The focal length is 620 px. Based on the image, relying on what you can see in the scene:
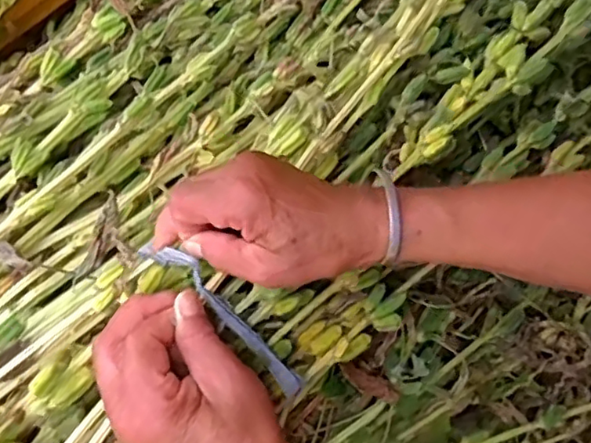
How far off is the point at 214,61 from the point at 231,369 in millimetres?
310

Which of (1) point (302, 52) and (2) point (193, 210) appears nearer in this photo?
(2) point (193, 210)

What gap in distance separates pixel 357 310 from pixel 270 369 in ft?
0.265

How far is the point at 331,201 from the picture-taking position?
335 millimetres

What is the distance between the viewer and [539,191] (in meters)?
0.341

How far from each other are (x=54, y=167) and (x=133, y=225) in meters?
0.084

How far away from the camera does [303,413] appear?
45.3 cm

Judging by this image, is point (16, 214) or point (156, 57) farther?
point (156, 57)

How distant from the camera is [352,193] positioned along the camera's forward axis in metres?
0.345

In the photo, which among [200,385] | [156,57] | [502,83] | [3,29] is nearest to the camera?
[200,385]

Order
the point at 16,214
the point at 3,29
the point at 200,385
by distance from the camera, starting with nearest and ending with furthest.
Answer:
1. the point at 200,385
2. the point at 16,214
3. the point at 3,29

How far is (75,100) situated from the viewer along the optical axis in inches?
20.23

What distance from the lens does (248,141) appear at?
51.5cm

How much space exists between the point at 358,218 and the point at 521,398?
33.8cm

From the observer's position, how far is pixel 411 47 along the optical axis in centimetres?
41.5

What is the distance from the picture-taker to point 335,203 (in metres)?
0.336

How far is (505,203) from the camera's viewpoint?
340mm

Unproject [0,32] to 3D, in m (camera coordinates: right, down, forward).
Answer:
(-0.315, -0.202, 0.660)

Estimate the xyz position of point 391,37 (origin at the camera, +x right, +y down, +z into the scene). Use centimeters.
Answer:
(6.7, -12.9, 43.1)

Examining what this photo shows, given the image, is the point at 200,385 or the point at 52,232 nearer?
the point at 200,385

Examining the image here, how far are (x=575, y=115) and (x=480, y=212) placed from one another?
0.694 ft

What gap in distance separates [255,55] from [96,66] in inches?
5.54

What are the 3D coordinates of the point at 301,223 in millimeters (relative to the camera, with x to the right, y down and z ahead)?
(3, 1, 320)
